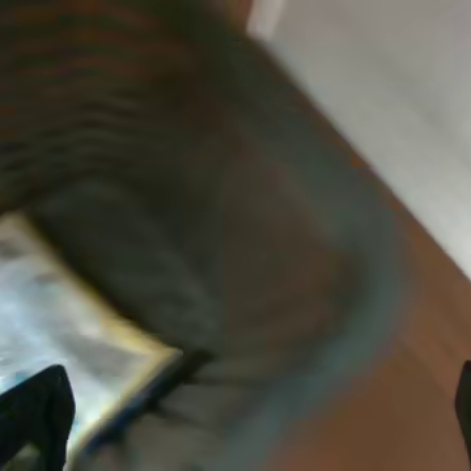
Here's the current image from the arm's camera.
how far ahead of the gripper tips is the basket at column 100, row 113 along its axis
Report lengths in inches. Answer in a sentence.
Along the tool axis, the basket sits beyond the tool tip by 12.5 in.

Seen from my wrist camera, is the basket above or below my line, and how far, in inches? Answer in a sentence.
In the wrist view, the vertical jog that puts the tool tip in line with the basket is 0.2 in up.

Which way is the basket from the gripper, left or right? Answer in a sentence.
In this image, the basket sits on the gripper's left.

